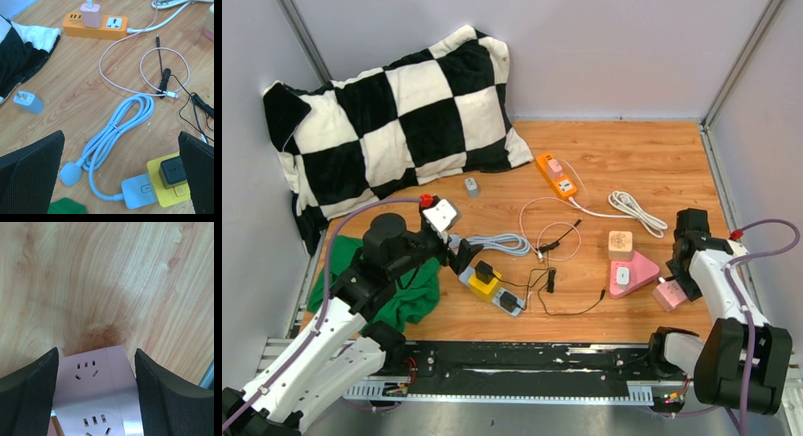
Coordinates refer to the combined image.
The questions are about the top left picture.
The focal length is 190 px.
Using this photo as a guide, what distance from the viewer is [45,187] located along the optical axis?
11.6 centimetres

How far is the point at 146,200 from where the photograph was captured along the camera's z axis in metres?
0.285

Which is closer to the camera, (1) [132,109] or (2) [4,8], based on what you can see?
(1) [132,109]

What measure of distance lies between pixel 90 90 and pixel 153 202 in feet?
0.819

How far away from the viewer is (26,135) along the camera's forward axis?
1.300 ft

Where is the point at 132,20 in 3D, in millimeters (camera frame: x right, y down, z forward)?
(66, -224, 495)

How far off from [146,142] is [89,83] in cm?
18.1

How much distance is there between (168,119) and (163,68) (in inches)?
4.81

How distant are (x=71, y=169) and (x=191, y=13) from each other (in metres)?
0.467

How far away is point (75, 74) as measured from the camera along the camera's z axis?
44.4 cm

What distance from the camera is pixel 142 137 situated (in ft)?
1.171

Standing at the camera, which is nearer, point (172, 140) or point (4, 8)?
point (172, 140)

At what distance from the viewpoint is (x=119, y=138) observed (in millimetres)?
362

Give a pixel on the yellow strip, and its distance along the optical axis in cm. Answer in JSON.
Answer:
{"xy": [162, 195], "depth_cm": 23.2}

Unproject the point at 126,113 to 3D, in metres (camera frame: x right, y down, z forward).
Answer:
(0.039, 0.013, 0.381)

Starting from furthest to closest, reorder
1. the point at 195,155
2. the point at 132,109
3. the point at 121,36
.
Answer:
the point at 121,36 > the point at 132,109 > the point at 195,155

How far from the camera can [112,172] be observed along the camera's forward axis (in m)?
0.338

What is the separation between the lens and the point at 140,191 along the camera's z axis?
0.958ft
